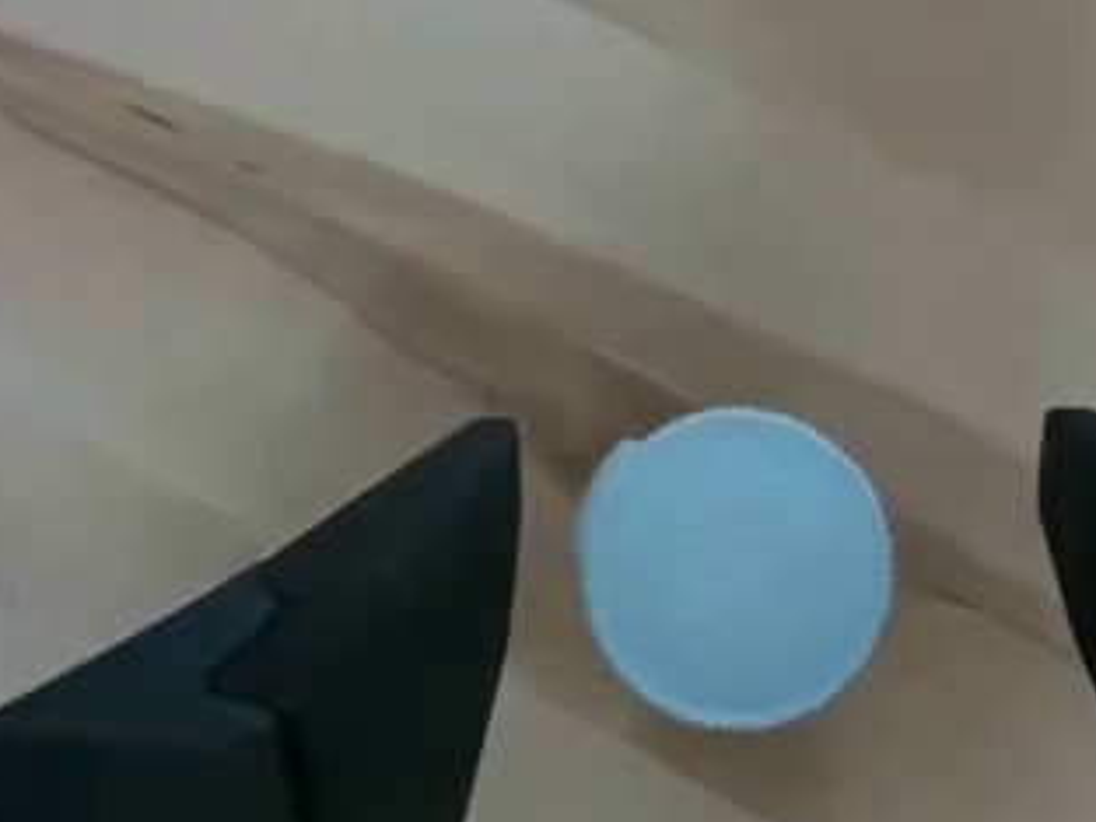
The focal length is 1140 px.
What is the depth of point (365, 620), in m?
0.07
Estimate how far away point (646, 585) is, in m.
0.09
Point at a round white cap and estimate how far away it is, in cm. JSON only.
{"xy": [733, 564], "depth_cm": 9.2}
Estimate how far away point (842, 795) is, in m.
0.15
